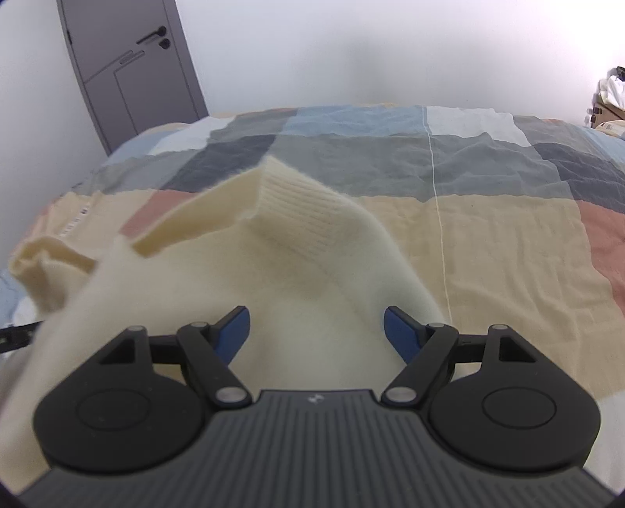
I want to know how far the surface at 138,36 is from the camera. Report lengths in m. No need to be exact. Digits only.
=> 0.92
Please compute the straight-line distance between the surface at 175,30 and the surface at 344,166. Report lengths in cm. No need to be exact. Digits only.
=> 115
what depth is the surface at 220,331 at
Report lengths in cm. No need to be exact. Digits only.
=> 9
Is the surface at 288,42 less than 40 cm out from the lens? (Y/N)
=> N
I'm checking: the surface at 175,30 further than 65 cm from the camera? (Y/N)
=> Y
